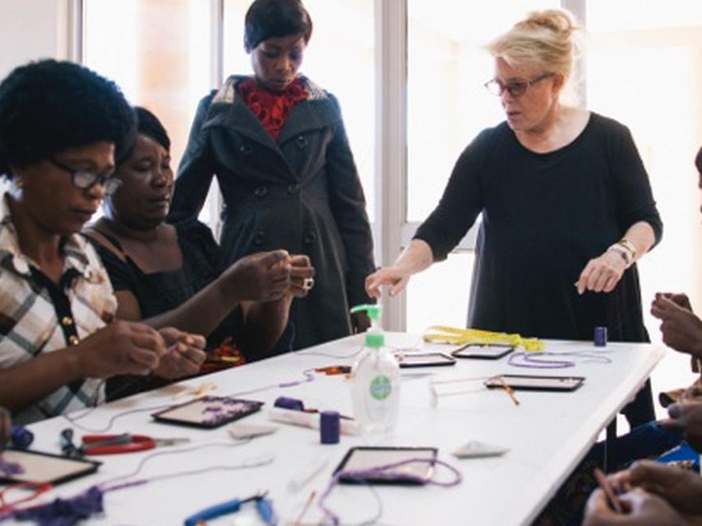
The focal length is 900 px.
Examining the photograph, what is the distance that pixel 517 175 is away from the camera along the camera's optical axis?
2.65m

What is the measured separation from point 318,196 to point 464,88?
1730 mm

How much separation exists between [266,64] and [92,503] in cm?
180

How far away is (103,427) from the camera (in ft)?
4.97

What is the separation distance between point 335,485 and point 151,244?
1284mm

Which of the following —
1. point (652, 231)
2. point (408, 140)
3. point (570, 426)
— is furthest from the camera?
point (408, 140)

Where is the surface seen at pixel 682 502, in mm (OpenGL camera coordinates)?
(437, -315, -1180)

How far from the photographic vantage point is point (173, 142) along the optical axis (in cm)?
513

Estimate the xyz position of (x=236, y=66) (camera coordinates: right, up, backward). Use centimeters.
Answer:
(-61, 105, -477)

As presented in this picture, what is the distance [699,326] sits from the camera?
2056 millimetres

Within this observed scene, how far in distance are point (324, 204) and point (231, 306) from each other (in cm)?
78

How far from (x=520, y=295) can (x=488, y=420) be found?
1.07 metres

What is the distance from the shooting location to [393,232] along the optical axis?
4.41 meters

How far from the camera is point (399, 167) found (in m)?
4.38

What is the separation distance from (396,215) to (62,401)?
2.89 metres

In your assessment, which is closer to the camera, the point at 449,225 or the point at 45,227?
the point at 45,227

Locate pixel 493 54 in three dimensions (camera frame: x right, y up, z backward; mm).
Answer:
(418, 612, -2610)

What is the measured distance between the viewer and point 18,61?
16.4 feet

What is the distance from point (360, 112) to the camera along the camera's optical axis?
4.48m

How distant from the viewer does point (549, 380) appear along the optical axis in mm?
1886

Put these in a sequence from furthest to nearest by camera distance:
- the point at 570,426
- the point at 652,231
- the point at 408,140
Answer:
the point at 408,140
the point at 652,231
the point at 570,426

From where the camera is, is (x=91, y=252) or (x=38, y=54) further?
(x=38, y=54)

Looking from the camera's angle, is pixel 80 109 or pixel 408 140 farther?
pixel 408 140
